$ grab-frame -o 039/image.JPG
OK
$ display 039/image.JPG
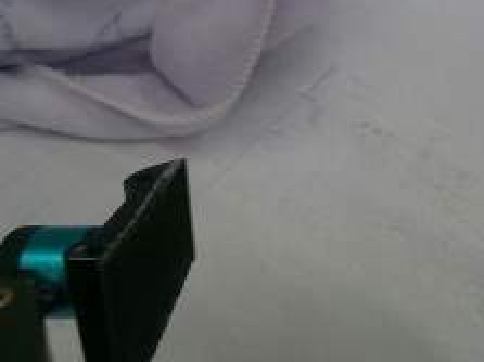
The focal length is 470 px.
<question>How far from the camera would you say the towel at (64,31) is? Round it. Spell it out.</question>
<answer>eighteen centimetres</answer>
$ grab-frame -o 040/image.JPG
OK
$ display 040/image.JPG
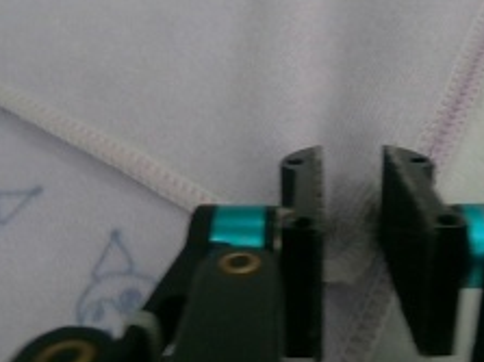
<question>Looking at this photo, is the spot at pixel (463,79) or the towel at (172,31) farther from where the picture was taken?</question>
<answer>the towel at (172,31)</answer>
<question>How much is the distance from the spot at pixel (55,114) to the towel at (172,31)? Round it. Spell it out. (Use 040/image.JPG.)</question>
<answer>four centimetres</answer>
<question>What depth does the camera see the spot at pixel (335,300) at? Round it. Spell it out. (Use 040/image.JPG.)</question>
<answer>nine centimetres</answer>
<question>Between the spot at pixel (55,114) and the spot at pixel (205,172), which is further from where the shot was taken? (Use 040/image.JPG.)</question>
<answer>the spot at pixel (55,114)</answer>
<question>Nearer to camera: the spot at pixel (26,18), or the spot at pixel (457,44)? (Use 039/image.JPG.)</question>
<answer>the spot at pixel (26,18)</answer>
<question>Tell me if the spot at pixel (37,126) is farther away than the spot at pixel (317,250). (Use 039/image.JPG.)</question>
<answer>yes</answer>
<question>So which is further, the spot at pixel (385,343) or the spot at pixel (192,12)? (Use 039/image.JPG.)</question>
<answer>the spot at pixel (192,12)</answer>
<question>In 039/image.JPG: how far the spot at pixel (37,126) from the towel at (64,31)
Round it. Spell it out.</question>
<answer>four centimetres</answer>
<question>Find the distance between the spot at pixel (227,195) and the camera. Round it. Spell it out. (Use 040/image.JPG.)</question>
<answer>eleven centimetres</answer>
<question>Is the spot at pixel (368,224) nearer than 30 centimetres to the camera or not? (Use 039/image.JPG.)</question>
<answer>yes</answer>
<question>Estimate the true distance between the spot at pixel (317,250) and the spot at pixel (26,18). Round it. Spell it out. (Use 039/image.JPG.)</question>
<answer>thirteen centimetres</answer>
